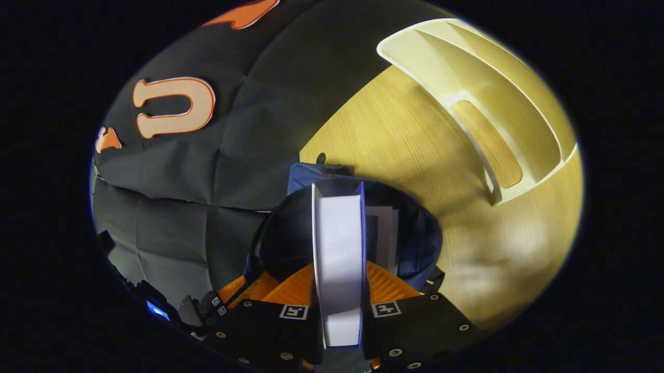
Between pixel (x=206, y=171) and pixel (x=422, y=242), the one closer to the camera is pixel (x=422, y=242).
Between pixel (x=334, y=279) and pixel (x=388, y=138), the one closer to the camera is pixel (x=334, y=279).
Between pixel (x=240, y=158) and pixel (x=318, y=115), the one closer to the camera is pixel (x=318, y=115).
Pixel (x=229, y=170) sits 557 mm from the camera.
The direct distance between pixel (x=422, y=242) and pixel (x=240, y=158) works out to 654 mm.
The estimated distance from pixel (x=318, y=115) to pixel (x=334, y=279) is 524 mm.
